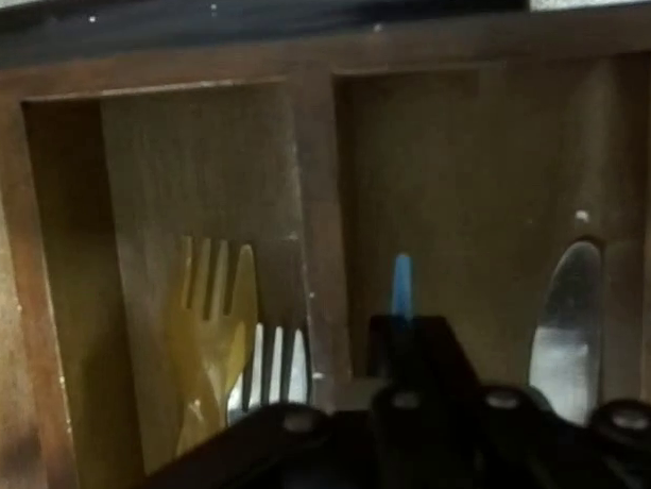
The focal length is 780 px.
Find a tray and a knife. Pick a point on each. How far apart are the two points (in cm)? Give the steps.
Tray: pixel (194, 73), depth ≈ 17.6 cm
Knife: pixel (567, 330), depth ≈ 19.7 cm
Difference in the image plane ≈ 10.9 cm
Depth difference = 19.7 − 17.6 = 2.1 cm
Total distance = √(difference in the image plane² + depth difference²) = √(10.9² + 2.1²) = 11.1 cm
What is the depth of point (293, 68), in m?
0.17
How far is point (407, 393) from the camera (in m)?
0.13
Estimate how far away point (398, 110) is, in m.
0.19
